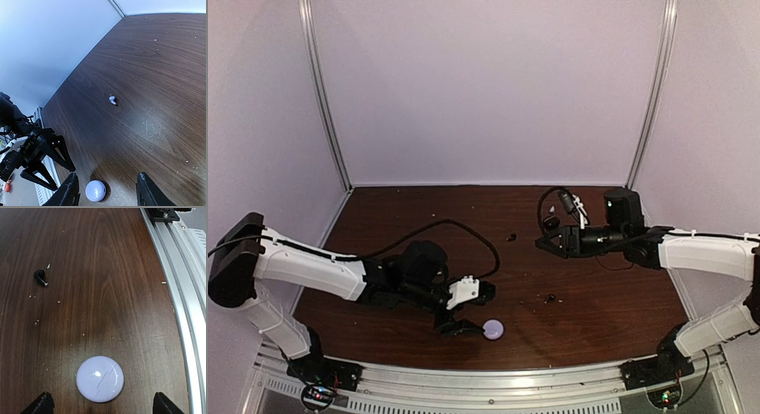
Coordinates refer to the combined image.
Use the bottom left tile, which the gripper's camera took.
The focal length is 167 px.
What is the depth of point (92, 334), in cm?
20.0
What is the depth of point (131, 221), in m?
0.305
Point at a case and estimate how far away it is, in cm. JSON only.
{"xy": [100, 379], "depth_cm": 15.7}
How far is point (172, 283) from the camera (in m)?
0.225
